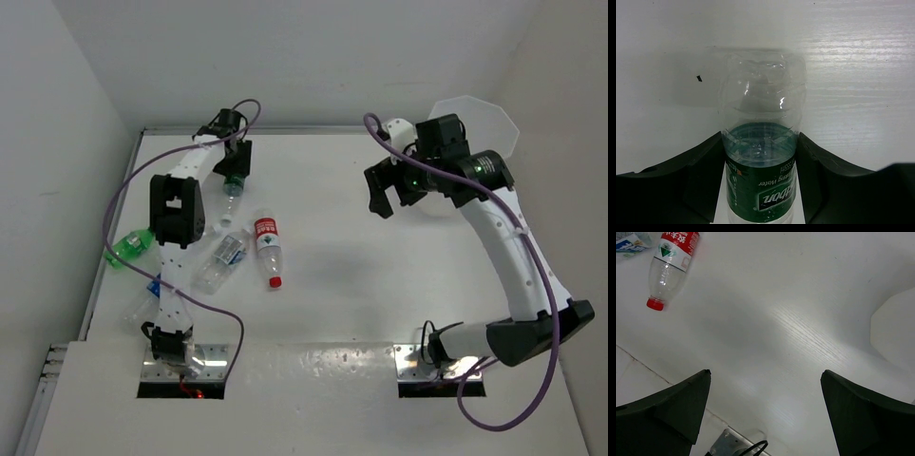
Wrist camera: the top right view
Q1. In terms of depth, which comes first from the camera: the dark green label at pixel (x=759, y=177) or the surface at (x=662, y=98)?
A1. dark green label at pixel (x=759, y=177)

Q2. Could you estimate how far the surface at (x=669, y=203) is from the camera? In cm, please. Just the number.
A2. 6.4

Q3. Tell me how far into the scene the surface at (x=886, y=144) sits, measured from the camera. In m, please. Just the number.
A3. 0.177

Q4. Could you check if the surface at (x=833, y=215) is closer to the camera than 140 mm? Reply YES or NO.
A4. YES

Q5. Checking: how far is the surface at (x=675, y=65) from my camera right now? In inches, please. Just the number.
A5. 6.3

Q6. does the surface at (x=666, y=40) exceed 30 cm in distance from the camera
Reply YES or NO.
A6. NO

